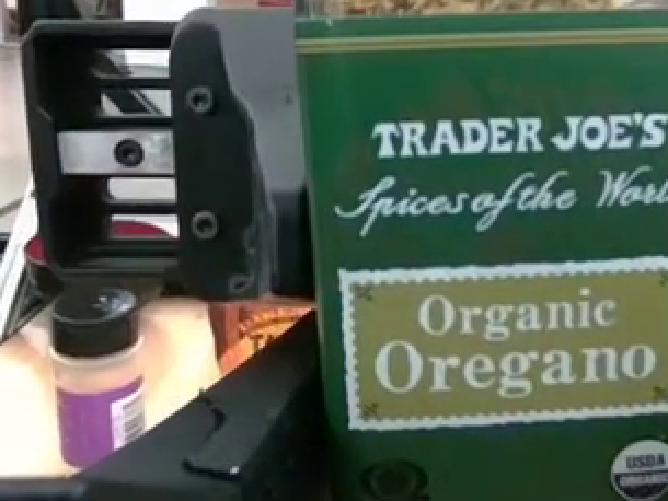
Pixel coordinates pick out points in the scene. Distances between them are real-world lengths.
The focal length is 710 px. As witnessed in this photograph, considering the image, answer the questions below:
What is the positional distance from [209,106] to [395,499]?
0.087 m

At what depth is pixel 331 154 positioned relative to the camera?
0.071 meters

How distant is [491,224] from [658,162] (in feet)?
0.059

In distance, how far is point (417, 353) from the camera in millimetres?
74

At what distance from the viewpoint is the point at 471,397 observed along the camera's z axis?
7.5cm

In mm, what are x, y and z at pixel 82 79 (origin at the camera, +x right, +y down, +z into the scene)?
(-55, -38, 161)

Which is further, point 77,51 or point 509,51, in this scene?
point 77,51

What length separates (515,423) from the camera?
0.245 feet

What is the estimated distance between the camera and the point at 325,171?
0.072 m

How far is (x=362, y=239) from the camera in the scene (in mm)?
72

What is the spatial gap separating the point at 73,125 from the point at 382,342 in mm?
110

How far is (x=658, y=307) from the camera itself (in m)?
0.071

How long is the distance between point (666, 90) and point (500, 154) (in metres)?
0.018

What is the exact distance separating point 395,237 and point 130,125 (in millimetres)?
105

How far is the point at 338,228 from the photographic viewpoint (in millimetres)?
73

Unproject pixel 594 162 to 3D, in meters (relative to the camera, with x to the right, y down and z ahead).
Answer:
(0.026, -0.009, 0.068)

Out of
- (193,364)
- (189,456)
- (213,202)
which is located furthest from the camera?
(193,364)

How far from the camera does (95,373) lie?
39.4 centimetres

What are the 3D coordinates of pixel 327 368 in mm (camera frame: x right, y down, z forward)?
(0, 12, 76)

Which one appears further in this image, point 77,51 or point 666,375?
point 77,51

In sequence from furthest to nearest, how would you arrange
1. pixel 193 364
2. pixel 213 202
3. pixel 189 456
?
pixel 193 364, pixel 213 202, pixel 189 456

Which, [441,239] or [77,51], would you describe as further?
[77,51]

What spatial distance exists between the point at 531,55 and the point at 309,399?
1.69 inches
